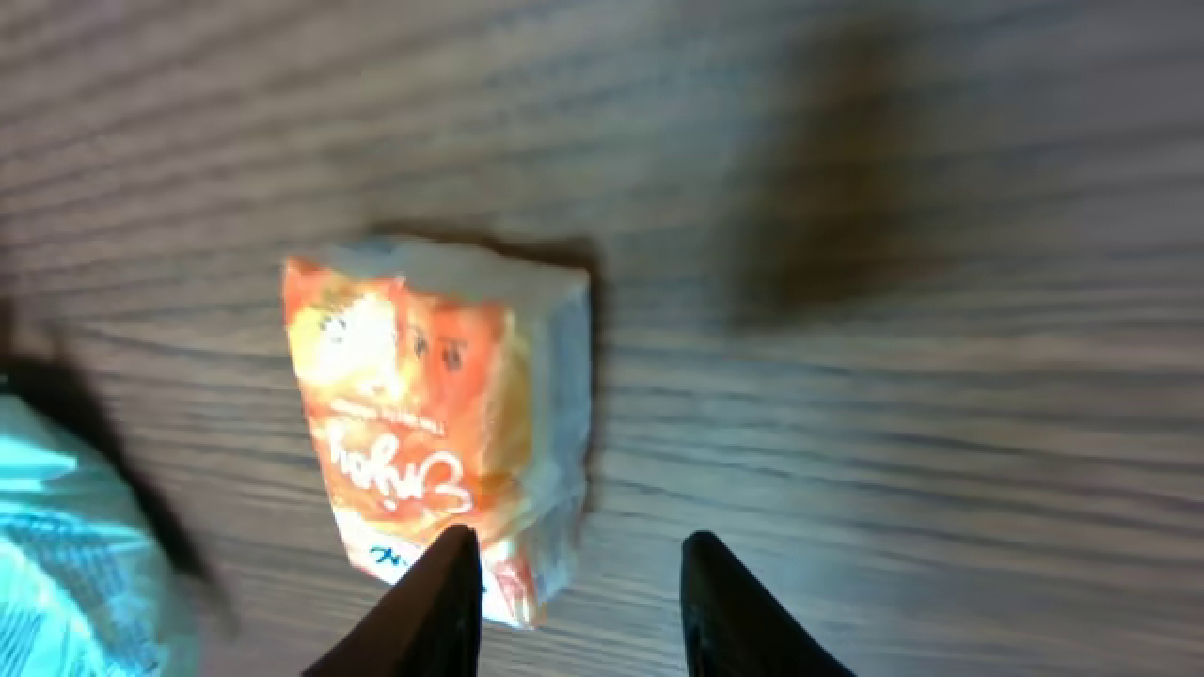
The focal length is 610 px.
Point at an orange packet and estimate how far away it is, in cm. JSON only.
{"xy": [441, 328], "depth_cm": 9.8}
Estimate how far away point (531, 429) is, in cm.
10.7
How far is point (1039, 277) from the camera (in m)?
0.10
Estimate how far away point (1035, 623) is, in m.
0.13
